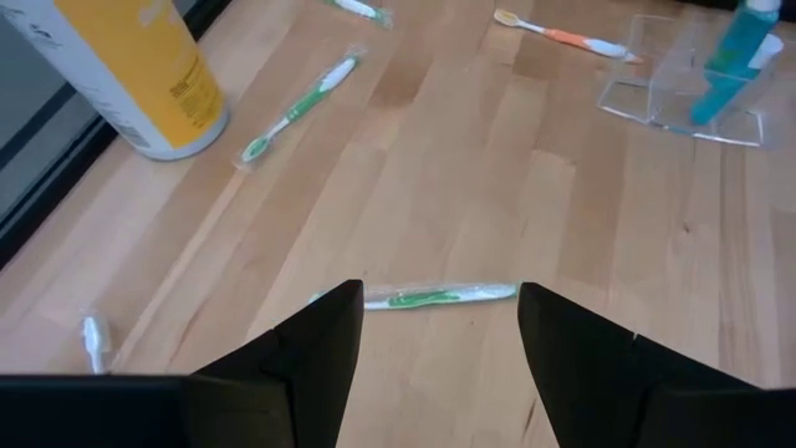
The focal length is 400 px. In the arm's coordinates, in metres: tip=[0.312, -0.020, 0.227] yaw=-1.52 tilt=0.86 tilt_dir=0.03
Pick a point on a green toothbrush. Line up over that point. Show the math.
Green toothbrush: at (330, 81)
Where the gripper would land: (407, 398)
Offset right in the picture ~ -0.088 m
Offset up in the picture ~ 0.334 m
Picture right, in the arm's axes = (cos(yaw), sin(yaw)) = (cos(-1.52), sin(-1.52)) = (0.051, -0.999)
Picture up, in the arm's axes = (-sin(yaw), cos(yaw)) = (0.999, 0.051)
Move = offset right * picture right + offset up * picture up = -0.088 * (0.051, -0.999) + 0.334 * (0.999, 0.051) = (0.329, 0.105) m
Goal = tip + move = (0.312, -0.020) + (0.329, 0.105) = (0.641, 0.085) m
Length of the move = sqrt(0.329**2 + 0.105**2) = 0.345 m
Lined up already (within 0.02 m)? 0.345 >= 0.02, so no
